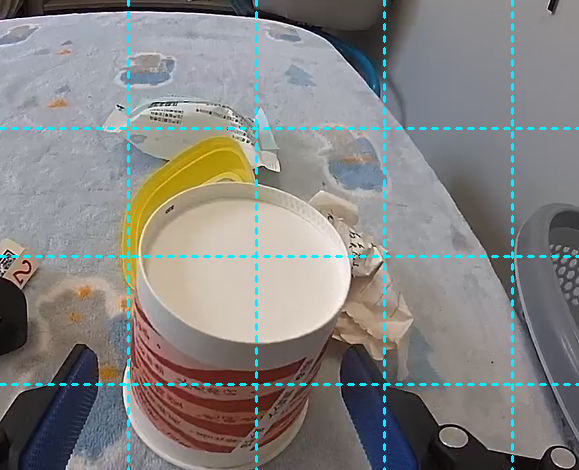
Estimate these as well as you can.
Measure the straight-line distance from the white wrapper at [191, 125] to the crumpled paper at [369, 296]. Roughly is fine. 146 millimetres
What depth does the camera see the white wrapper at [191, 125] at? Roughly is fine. 233 millimetres
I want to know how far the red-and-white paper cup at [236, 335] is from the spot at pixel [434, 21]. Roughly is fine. 903 millimetres
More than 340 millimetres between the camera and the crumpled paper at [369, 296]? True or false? false
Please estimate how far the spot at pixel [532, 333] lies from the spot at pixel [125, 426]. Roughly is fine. 209 millimetres
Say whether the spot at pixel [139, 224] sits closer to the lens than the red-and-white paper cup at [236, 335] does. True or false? false
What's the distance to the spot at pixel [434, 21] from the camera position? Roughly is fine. 766 millimetres
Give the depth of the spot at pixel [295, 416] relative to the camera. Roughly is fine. 128 millimetres
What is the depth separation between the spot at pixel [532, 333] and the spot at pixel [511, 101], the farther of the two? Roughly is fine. 393 millimetres
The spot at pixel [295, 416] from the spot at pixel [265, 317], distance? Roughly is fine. 60 millimetres
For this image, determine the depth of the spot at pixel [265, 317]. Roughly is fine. 87 millimetres
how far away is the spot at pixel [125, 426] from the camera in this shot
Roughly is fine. 130 millimetres
